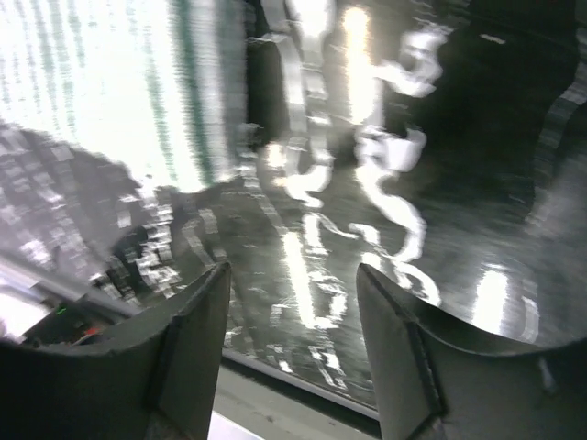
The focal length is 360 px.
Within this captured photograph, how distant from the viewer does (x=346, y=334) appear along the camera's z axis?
0.742 feet

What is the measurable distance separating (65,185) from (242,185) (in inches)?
8.24

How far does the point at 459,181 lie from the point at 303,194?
0.073 metres

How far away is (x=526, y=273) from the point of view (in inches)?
5.63

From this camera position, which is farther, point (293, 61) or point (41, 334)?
point (41, 334)

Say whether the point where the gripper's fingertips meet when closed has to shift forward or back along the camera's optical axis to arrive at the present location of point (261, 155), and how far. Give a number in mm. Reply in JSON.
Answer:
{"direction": "forward", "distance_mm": 30}

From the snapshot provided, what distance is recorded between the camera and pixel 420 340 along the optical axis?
0.076m

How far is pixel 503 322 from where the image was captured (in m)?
0.162

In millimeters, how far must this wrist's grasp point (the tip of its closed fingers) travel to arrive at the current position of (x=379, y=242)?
48

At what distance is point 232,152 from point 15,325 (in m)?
0.758

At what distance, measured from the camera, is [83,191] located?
302 millimetres

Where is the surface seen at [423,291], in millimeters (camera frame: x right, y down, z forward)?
(62, 33, 176)

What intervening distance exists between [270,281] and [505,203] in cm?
14.9

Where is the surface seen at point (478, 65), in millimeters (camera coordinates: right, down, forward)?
(57, -50, 112)

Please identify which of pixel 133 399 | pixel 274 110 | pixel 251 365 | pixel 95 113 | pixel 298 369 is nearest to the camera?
pixel 133 399

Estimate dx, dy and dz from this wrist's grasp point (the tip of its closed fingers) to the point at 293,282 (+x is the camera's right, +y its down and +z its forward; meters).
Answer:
(0.000, 0.017, 0.075)

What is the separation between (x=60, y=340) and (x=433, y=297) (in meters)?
0.492

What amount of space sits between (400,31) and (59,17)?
0.162m

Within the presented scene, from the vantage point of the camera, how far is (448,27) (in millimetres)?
111

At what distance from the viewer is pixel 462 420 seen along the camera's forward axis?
6.1 centimetres

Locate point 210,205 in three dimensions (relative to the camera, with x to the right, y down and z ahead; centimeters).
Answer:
(-5.4, -1.1, 22.4)

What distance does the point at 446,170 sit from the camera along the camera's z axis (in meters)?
0.136

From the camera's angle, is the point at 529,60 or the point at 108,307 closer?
the point at 529,60

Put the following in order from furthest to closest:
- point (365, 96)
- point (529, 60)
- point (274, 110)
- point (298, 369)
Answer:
point (298, 369) > point (274, 110) > point (365, 96) > point (529, 60)

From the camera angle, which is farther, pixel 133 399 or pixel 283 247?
pixel 283 247

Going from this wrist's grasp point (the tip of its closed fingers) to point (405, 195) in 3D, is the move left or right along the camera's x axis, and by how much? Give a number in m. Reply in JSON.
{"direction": "right", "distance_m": 0.047}

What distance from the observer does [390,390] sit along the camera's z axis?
0.099 m
